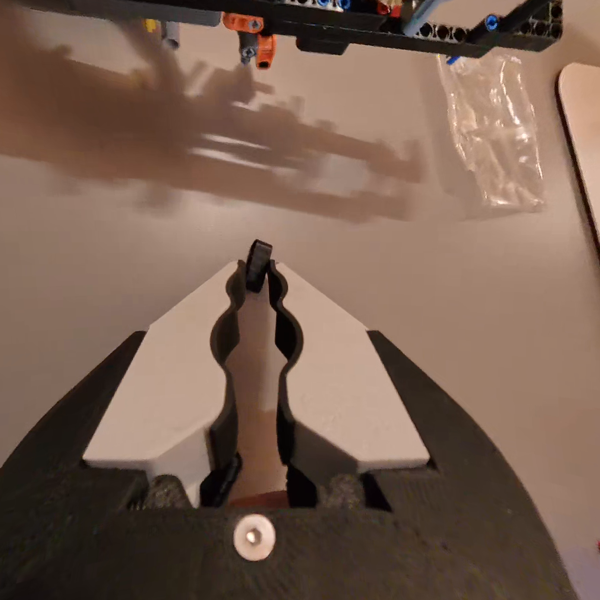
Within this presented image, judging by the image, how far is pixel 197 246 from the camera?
14.6 centimetres

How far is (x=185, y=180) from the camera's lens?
14.7 cm

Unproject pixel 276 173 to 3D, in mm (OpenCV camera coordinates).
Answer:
(-14, -62, 169)

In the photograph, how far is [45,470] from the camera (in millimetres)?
56

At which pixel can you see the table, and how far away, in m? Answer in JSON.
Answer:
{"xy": [23, 241], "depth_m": 0.116}

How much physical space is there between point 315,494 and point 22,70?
21.1 centimetres

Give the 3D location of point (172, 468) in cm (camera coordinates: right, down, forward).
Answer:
(-2.4, 3.1, 6.2)

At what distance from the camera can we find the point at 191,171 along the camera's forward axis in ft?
0.488

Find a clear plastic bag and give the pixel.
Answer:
[494, 134]

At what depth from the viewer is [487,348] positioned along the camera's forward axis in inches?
8.52

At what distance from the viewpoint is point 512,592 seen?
5.2cm

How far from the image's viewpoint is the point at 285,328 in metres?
0.104

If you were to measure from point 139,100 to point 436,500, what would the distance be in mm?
172

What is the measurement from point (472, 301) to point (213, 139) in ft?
0.551

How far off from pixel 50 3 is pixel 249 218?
0.119 meters

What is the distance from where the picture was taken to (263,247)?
14.7cm
